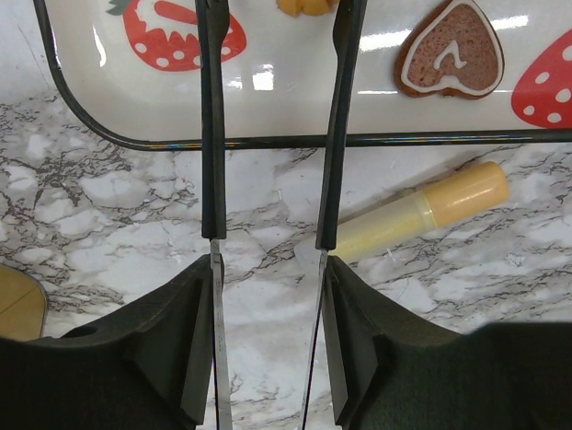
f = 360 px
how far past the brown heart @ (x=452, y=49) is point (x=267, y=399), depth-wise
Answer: Around 10cm deeper.
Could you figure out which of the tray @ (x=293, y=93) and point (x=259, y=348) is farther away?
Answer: Point (x=259, y=348) is deeper.
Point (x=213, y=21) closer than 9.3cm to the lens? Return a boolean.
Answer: False
